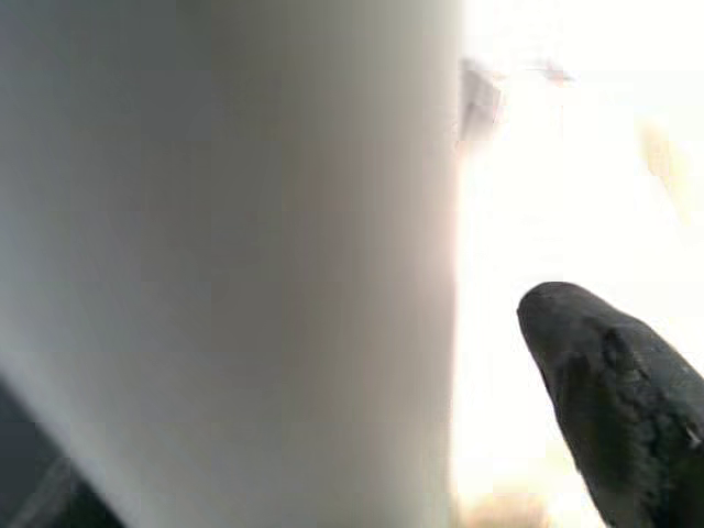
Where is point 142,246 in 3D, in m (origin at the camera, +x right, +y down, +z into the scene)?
(-0.029, -0.001, 0.060)

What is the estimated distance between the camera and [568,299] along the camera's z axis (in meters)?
0.09

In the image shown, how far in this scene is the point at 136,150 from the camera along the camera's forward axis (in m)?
0.06

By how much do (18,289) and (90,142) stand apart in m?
0.04

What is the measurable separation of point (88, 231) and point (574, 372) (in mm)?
78

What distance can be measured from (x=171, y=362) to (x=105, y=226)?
2.2 centimetres

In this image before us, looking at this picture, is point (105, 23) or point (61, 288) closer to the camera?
point (105, 23)

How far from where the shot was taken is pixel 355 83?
0.249 feet

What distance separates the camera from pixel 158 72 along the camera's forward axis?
0.06 m

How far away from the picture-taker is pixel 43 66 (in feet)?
0.20

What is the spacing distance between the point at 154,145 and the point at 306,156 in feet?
0.10

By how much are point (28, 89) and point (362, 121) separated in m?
0.05

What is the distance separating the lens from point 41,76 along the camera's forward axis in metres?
0.06

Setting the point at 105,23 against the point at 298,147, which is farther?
the point at 298,147

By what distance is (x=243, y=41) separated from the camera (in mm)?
61

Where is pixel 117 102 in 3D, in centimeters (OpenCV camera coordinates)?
(-3.3, -2.1, 6.1)

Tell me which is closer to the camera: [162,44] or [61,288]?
[162,44]

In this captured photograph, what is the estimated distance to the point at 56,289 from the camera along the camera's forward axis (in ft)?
0.26

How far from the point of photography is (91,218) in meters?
0.06

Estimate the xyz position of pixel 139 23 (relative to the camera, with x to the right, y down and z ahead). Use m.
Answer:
(-0.026, -0.028, 0.053)
